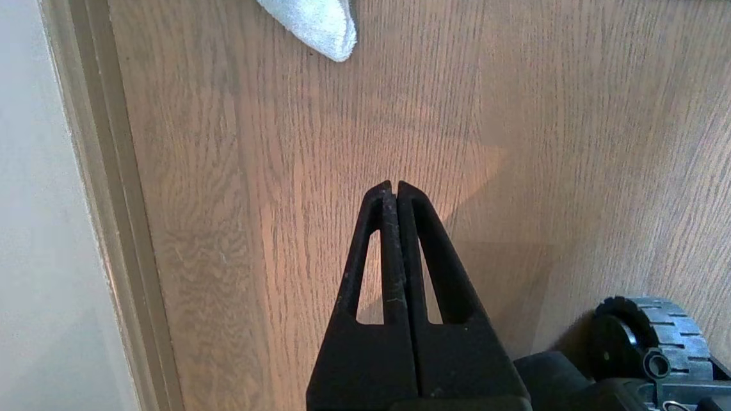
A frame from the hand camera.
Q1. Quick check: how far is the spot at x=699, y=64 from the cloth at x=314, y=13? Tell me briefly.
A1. Just about 394 mm.

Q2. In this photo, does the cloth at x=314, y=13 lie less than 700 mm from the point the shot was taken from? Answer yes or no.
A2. yes

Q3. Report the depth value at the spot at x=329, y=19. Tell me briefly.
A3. It's about 377 mm away.

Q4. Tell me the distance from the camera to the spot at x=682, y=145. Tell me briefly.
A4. Close to 471 mm.

